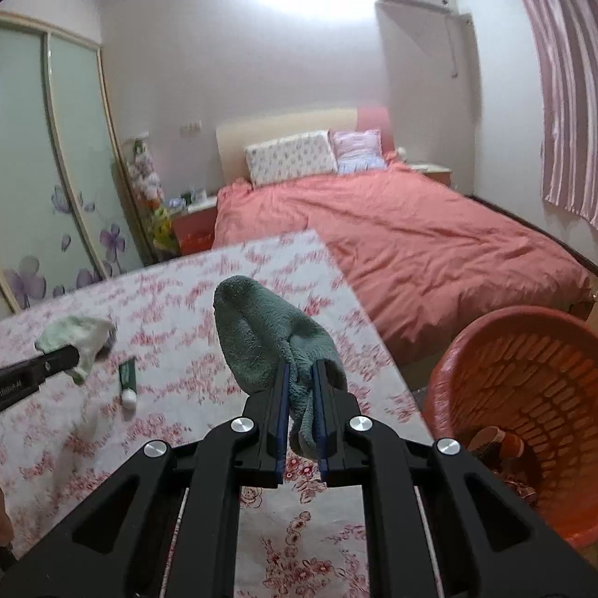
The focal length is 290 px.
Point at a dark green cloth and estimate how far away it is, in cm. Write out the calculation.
Pixel: (262, 330)
Endpoints: (244, 391), (321, 326)
Size in pixels = sqrt((321 - 244)^2 + (391 - 326)^2) = 101 px
Real size ≈ 4.6 cm
Distance = focal length * real size / size in pixels = 290 * 4.6 / 101 = 13.2 cm
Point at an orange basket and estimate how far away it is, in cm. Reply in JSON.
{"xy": [531, 372], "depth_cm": 28.1}
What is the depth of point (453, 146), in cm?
231.3
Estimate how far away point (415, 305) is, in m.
0.68
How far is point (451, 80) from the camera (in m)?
1.91
